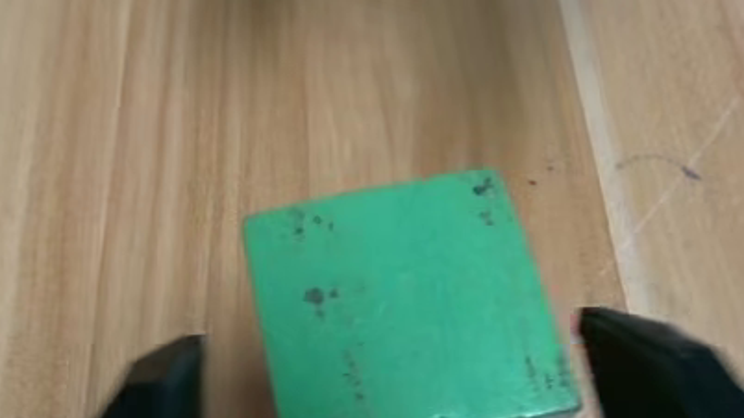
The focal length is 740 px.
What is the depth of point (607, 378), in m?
0.113
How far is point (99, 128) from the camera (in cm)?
22.3
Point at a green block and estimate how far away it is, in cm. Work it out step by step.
Location: (421, 370)
Opposite edges: (269, 369), (546, 303)
Span in pixels = sqrt((546 - 269)^2 + (369 - 303)^2) = 285 px
True span: about 4.4 cm
Distance = focal length * true span / span in pixels = 740 * 4.4 / 285 = 11.4 cm
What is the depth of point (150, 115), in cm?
22.4
